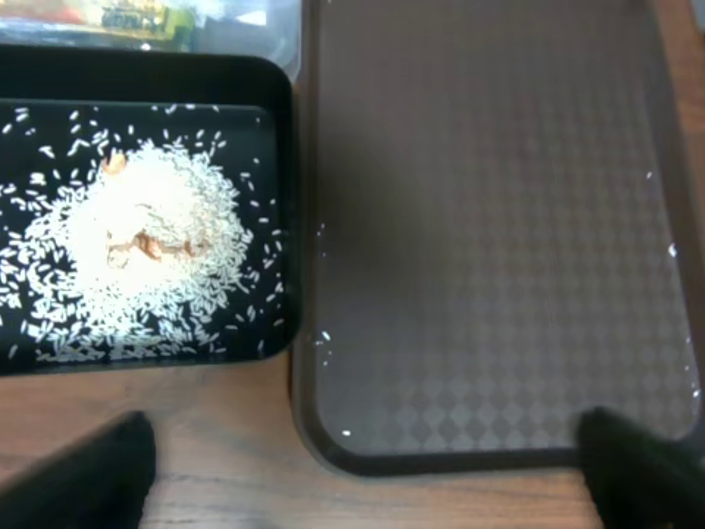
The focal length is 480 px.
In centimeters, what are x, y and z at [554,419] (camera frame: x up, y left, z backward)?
(-10.1, -13.2, -30.7)

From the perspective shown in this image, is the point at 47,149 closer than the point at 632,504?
No

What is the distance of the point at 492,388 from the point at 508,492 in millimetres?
64

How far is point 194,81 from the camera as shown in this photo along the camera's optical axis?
0.31 metres

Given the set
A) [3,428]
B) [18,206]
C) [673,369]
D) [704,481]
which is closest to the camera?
[704,481]

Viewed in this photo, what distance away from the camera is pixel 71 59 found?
11.15 inches

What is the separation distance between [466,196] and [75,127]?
263mm

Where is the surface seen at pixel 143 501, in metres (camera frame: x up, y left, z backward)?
(-0.047, 0.042, -0.095)

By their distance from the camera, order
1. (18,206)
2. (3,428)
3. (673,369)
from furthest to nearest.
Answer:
1. (673,369)
2. (18,206)
3. (3,428)

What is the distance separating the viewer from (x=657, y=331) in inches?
13.19

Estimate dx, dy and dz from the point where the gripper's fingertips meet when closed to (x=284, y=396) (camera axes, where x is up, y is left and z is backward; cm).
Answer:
(-4.5, 4.2, -19.4)

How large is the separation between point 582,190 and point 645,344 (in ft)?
0.40

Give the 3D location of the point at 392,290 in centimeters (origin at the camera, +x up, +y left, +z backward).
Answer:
(-1.7, -2.7, -31.2)

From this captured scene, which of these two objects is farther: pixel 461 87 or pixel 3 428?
pixel 461 87

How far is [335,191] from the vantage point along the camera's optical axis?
323 mm

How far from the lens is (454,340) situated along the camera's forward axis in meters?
0.31

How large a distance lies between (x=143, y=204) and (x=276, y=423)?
0.507ft

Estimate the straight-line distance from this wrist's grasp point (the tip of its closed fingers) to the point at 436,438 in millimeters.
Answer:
216

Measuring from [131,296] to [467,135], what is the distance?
0.831 feet

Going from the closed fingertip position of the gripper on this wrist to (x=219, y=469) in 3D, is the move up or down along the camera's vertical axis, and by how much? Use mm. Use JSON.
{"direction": "down", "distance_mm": 83}

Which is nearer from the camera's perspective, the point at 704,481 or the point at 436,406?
the point at 704,481

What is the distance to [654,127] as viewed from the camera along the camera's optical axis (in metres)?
0.38

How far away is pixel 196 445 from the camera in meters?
0.27

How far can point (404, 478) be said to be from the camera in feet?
0.91

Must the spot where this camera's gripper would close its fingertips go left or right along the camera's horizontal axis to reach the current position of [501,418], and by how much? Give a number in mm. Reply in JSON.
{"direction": "right", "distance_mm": 94}

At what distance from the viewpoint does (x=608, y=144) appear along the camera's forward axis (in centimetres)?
37.0

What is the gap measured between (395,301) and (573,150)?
0.19 metres
